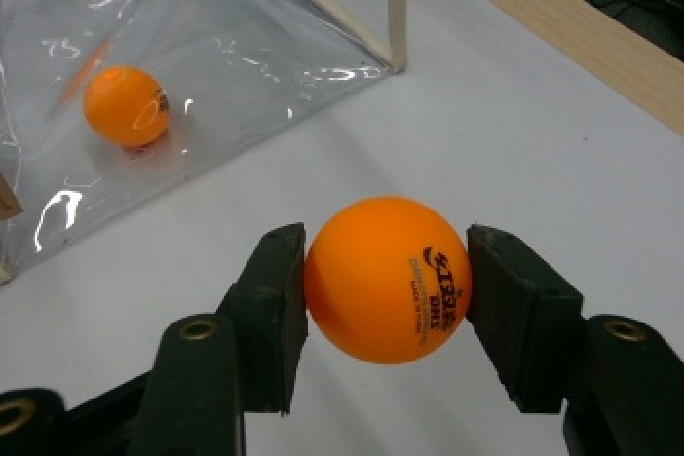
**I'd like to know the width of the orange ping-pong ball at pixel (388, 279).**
Maybe 32 millimetres.

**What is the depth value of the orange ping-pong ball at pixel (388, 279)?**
Close to 73 millimetres.

